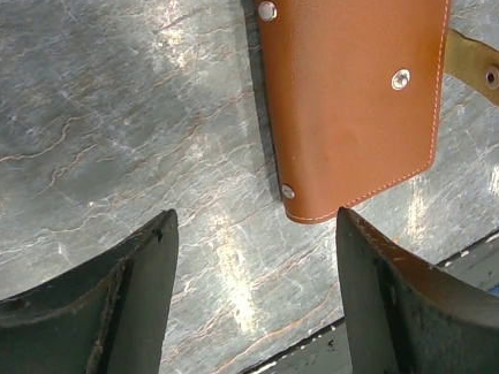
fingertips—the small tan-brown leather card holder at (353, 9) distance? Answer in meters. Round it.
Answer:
about 0.08 m
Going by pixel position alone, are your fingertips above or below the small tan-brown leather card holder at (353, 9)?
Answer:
below
